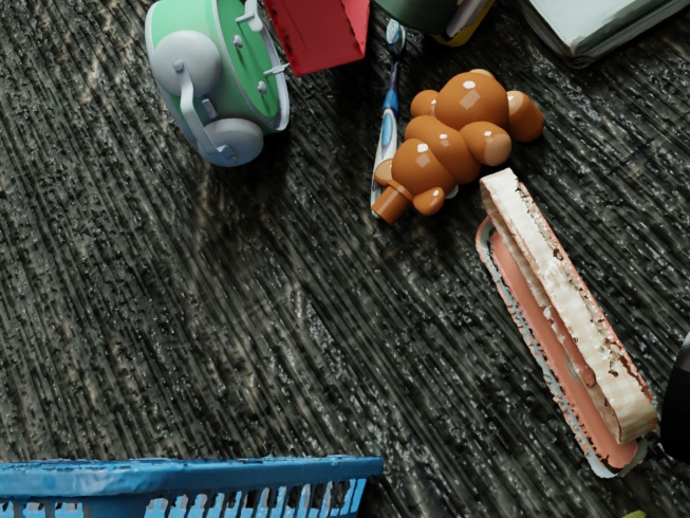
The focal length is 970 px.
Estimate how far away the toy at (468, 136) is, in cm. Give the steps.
Endpoints: (371, 209), (529, 98)
Physical size ≈ 13.2 cm
Size in pixels = sqrt((529 - 371)^2 + (209 - 98)^2) = 193 px
Distance = focal length * physical size / size in pixels = 970 * 13.2 / 193 = 66.3 cm
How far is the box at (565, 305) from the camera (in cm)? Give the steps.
Endpoints: (484, 176), (639, 462)
Physical size ≈ 18.7 cm
Size in pixels = sqrt((639 - 484)^2 + (462 - 176)^2) = 325 px
Distance = focal length * physical size / size in pixels = 970 * 18.7 / 325 = 55.8 cm
